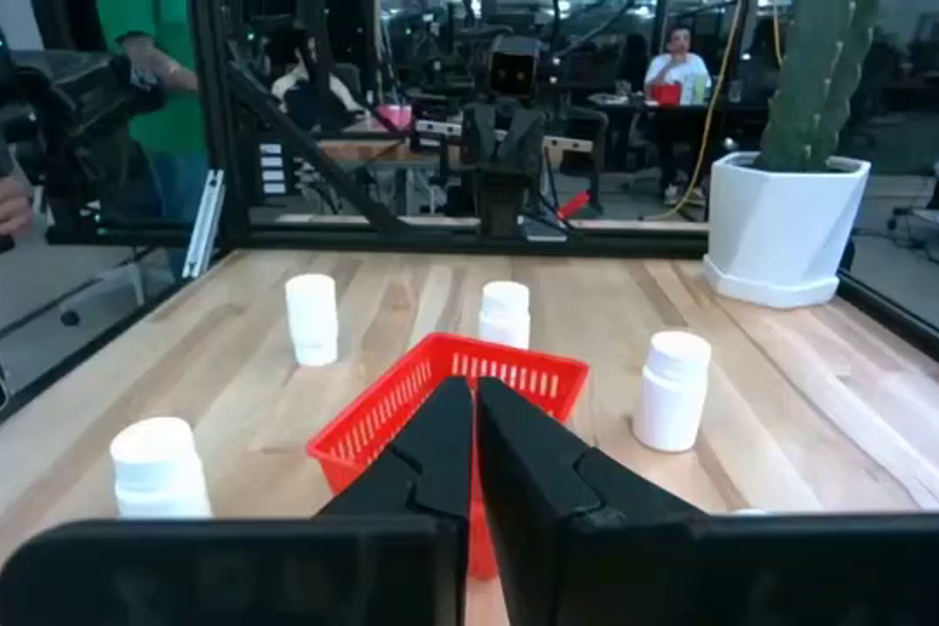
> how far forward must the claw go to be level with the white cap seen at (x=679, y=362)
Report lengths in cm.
~21.7 centimetres
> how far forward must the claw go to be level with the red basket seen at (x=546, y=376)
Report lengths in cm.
~21.8 centimetres
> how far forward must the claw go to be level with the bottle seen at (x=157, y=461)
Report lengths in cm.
~12.2 centimetres
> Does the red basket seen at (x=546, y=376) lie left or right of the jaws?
right
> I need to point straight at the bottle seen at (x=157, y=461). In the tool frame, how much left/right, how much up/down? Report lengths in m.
left: 0.137 metres, then down: 0.101 metres
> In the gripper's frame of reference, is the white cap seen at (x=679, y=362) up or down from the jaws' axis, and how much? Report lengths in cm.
down: 9.7 centimetres
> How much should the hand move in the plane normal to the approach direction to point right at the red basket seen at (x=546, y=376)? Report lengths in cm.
right: 6.0 centimetres, then down: 10.7 centimetres
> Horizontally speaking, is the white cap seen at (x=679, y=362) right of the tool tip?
yep
